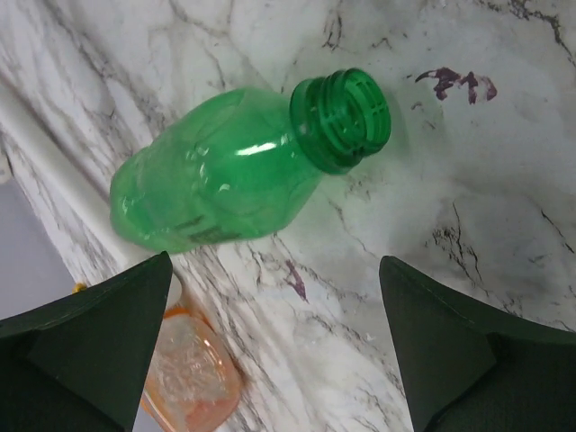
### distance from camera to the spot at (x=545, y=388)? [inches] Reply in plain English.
It's roughly 2.2 inches from the lens.

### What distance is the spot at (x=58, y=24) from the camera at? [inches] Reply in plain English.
10.2 inches, roughly.

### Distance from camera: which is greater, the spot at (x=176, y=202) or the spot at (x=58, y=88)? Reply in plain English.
It's the spot at (x=58, y=88).

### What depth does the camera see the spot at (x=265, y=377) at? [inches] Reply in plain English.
11.3 inches from the camera.

